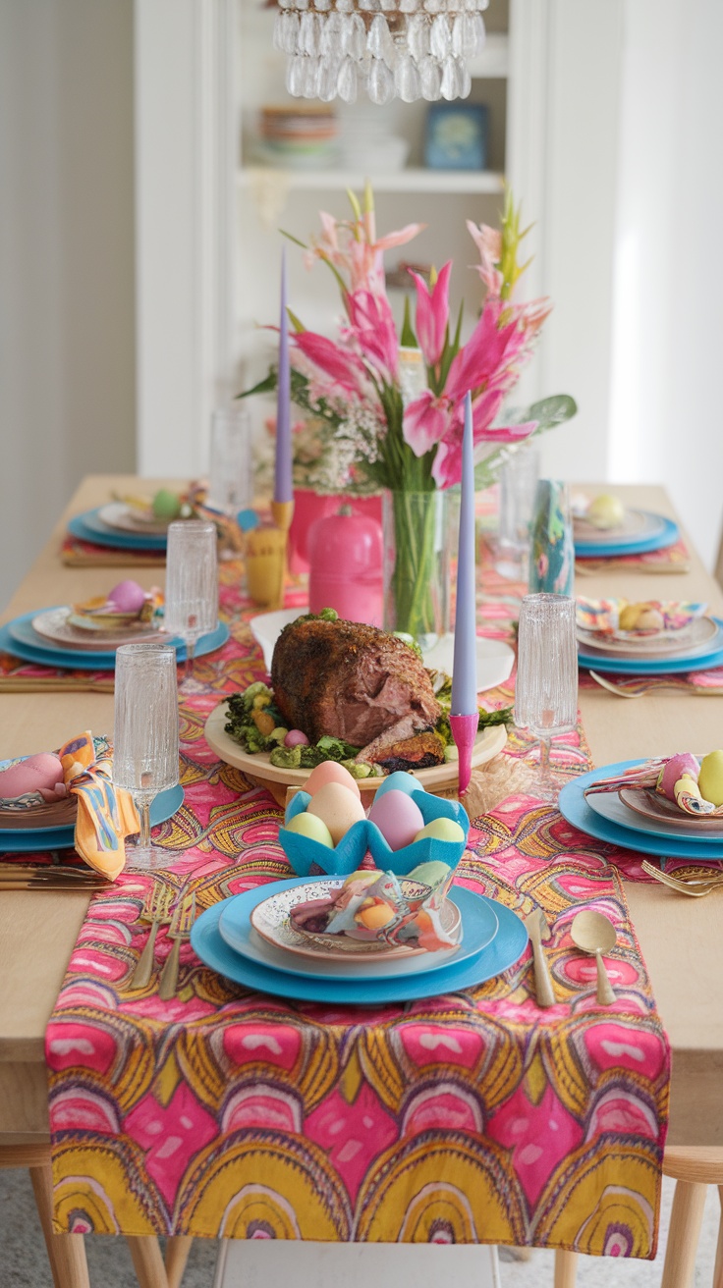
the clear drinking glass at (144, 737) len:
0.20 m.
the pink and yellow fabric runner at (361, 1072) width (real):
0.49 m.
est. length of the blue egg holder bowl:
0.16 m.
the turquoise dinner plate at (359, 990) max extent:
0.26 m.
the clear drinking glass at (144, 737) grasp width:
0.06 m.
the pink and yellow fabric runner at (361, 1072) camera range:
1.68 m.
